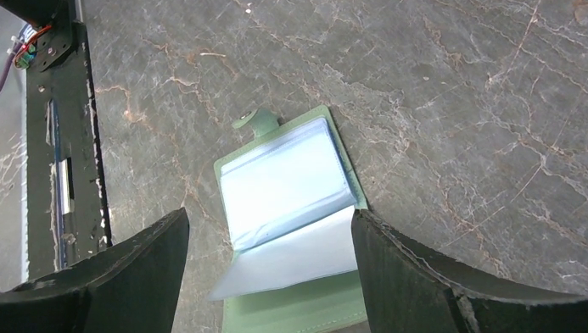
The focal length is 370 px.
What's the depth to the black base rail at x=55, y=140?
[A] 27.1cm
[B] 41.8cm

B

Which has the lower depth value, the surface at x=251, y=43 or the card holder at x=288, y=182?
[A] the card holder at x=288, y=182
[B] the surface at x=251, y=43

A

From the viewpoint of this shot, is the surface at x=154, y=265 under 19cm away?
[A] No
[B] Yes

B

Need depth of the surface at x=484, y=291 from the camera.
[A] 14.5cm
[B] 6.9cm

B

